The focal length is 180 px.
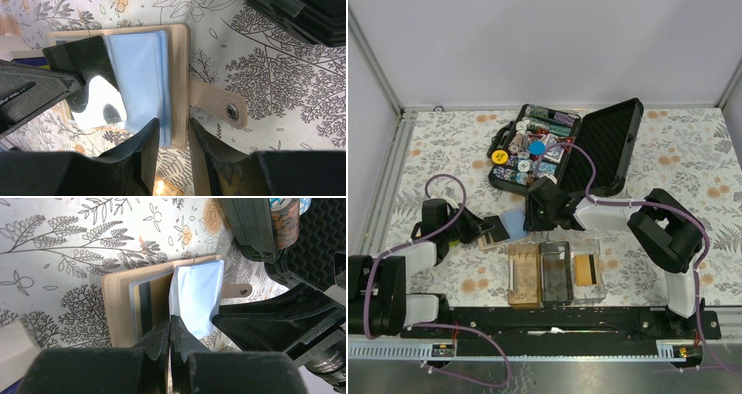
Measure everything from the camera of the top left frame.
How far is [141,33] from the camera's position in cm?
14.0

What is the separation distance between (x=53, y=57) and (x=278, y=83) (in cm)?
19.1

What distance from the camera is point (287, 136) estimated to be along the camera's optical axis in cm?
12.2

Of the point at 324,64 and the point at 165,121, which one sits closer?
the point at 324,64

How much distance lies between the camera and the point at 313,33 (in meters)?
0.061

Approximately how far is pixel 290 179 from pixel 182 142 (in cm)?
13.1

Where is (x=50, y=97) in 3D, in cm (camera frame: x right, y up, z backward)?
(-11.3, 0.2, -16.0)

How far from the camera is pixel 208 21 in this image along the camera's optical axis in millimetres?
122

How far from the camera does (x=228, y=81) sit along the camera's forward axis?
128 mm

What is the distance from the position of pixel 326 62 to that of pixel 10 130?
0.775 feet

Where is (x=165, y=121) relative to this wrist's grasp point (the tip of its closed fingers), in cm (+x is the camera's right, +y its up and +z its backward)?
(-0.8, 0.0, -0.5)

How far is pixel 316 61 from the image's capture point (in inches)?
4.04

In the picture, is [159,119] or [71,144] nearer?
[159,119]

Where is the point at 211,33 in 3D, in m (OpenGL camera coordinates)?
(0.026, 0.047, -0.124)

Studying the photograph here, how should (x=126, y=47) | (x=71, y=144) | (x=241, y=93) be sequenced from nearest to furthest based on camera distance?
(x=241, y=93)
(x=126, y=47)
(x=71, y=144)

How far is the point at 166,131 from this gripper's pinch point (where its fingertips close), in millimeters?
13

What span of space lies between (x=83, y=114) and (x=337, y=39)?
0.652ft

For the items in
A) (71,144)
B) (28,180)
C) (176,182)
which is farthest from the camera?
(71,144)

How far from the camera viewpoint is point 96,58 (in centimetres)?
16.3

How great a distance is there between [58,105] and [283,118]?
0.857ft

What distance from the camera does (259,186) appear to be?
3.2 centimetres

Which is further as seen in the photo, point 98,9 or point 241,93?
point 98,9

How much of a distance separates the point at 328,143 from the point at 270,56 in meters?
0.067

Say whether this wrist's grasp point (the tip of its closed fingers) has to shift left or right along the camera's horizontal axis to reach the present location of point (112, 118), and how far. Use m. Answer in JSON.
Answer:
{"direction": "left", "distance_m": 0.063}

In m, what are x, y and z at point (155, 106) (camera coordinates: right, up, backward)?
(-0.016, -0.006, -0.155)

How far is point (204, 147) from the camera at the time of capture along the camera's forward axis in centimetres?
8.4

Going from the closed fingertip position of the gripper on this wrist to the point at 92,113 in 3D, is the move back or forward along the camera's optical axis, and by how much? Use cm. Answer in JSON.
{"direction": "forward", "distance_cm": 3.3}
